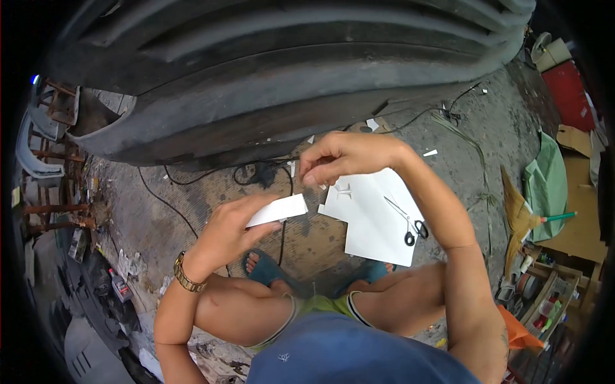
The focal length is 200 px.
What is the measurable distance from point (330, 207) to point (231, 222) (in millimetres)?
451

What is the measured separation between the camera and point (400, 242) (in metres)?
0.650

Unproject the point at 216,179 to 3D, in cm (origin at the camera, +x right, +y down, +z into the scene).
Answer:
(-36.4, -6.2, 67.0)

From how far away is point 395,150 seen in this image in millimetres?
217

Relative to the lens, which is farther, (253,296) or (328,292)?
(328,292)

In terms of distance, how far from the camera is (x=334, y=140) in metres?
0.231

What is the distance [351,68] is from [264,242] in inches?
23.67

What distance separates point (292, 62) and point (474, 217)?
92.1cm

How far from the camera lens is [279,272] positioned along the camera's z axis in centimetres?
62.7

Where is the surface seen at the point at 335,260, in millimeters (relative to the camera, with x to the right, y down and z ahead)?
(76, 228, 666)

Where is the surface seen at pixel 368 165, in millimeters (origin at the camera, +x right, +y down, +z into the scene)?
(65, -38, 229)

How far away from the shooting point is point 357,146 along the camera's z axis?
0.224 metres

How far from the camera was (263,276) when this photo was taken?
1.979 ft

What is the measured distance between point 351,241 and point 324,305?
0.783 ft

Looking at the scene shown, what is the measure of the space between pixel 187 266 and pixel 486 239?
3.672 feet

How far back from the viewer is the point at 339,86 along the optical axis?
0.242m

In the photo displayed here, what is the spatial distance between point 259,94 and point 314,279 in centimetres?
62.1

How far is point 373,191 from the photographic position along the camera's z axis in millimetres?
650

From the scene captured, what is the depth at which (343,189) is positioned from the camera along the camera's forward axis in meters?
0.646
